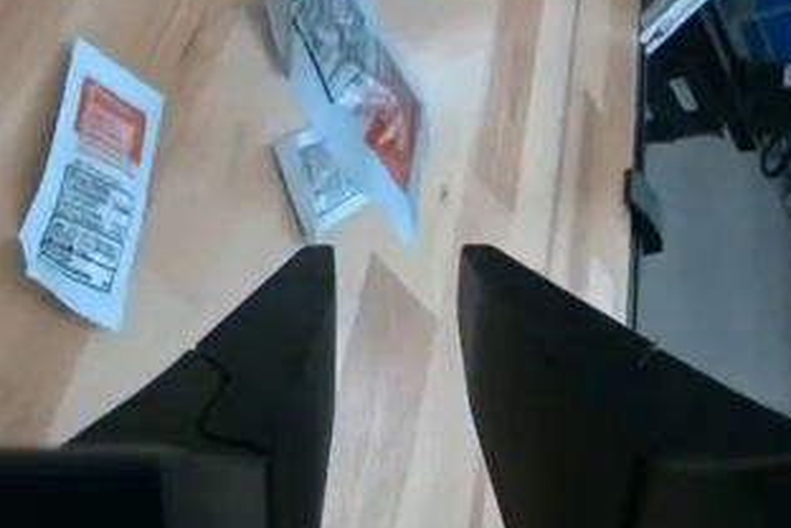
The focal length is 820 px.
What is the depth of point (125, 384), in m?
0.19
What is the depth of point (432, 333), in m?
0.30
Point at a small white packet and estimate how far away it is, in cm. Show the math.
Position in the image: (82, 224)
Edge pixels: (65, 304), (113, 65)
Span in the image = √((113 − 65)² + (304 − 65)²) = 244 px
Actual span ≈ 6.0 cm
Depth = focal length × actual span ÷ span in the image = 820 × 6.0 ÷ 244 = 20.2 cm
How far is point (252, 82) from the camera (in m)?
0.25
